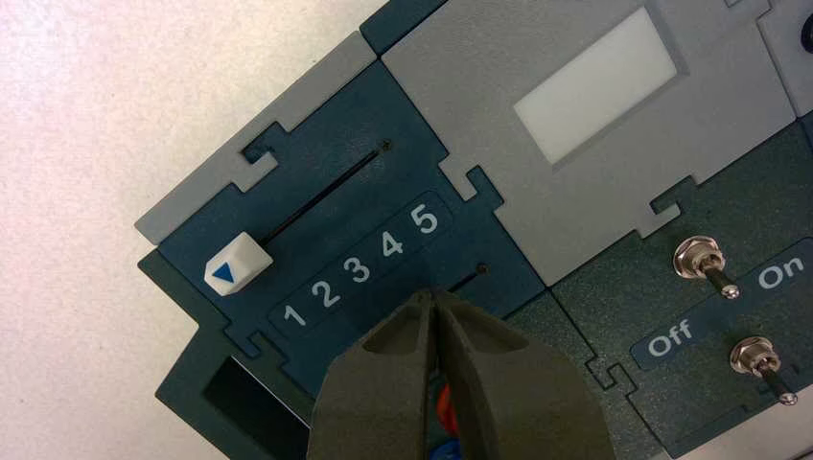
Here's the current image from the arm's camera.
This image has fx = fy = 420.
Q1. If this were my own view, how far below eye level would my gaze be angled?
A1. ~72°.

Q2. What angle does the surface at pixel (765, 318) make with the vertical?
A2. ~90°.

